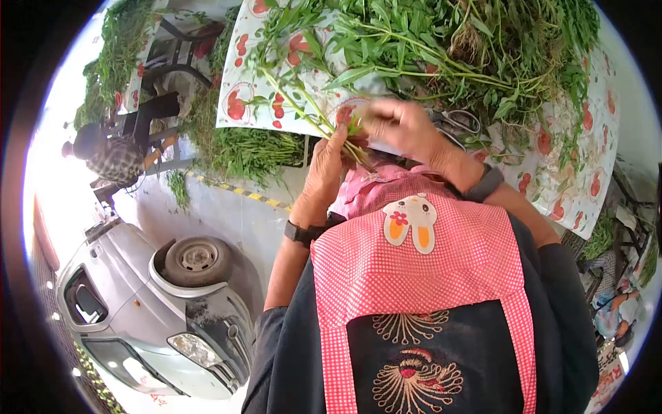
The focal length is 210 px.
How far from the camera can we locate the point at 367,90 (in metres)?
0.371

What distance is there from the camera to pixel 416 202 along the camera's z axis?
239 millimetres

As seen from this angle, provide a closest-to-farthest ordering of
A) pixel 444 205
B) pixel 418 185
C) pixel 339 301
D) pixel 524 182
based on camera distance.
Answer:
pixel 339 301, pixel 444 205, pixel 418 185, pixel 524 182

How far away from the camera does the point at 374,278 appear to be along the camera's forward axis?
0.168m

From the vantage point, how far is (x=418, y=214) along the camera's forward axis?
8.98 inches

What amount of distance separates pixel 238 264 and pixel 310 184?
1.723m

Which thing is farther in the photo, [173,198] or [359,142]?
[173,198]

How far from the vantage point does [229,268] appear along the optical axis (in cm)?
154.7

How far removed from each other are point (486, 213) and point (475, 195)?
0.158ft

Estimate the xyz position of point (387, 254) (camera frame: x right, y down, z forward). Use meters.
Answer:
(0.033, 0.039, 0.187)

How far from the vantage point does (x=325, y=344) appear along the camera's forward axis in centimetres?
14.8

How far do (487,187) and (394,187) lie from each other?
14.9 centimetres

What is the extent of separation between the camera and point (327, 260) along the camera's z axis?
21.6 cm

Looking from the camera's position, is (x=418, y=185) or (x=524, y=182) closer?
(x=418, y=185)

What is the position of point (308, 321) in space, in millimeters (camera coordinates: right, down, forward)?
(-39, 102, 175)

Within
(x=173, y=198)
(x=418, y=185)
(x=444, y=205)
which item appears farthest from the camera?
(x=173, y=198)

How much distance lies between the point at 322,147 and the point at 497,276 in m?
0.267

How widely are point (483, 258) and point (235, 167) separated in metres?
1.047

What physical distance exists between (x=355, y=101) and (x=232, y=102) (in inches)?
12.52

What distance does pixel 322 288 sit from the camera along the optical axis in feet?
0.634

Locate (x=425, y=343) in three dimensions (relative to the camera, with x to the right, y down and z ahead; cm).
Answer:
(5.8, 10.1, 13.2)

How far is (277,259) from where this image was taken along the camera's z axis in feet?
1.003

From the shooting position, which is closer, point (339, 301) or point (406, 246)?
point (339, 301)
